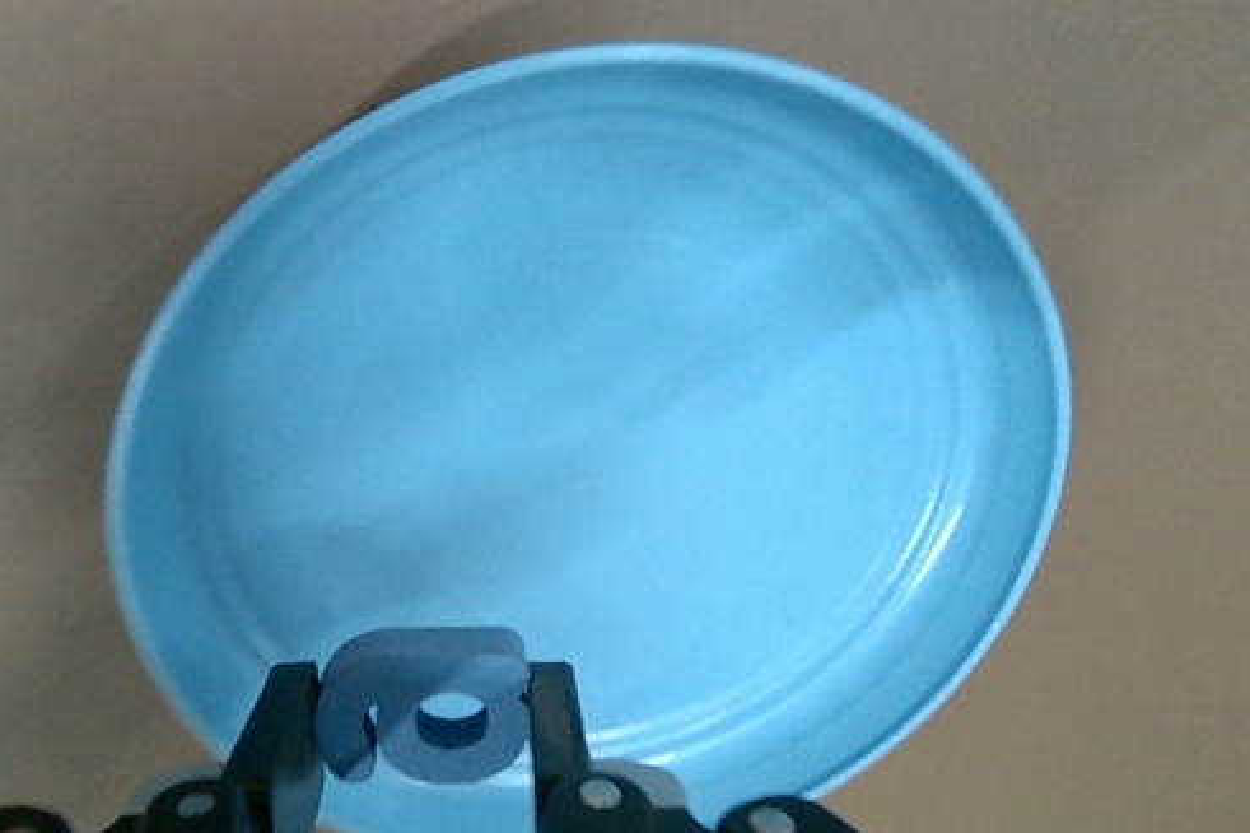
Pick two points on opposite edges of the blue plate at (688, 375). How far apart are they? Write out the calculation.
True size ≈ 18.8 cm
Edges: (139, 357), (1062, 483)
Apparent size = √((1062 − 139)² + (483 − 357)²) = 932 px
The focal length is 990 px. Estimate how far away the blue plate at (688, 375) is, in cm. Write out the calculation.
Distance = focal length × true size / apparent size = 990 × 18.8 / 932 = 20.0 cm
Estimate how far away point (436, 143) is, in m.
0.182
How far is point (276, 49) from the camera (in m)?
0.181
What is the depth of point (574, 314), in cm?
20.5
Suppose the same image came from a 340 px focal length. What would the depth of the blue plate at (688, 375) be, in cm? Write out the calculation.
Distance = focal length × true size / apparent size = 340 × 18.8 / 932 = 6.9 cm
